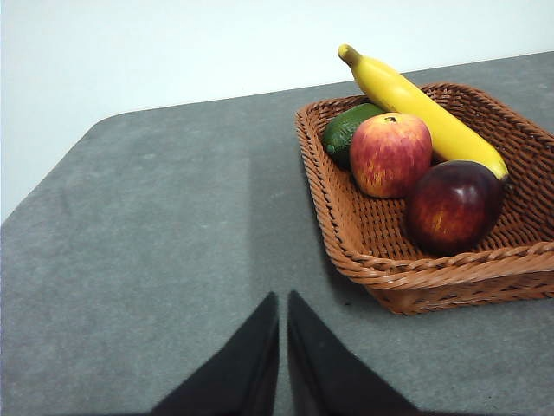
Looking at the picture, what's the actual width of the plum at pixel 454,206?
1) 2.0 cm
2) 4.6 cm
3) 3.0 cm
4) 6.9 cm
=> 4)
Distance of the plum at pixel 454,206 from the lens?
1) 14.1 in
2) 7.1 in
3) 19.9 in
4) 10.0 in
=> 4)
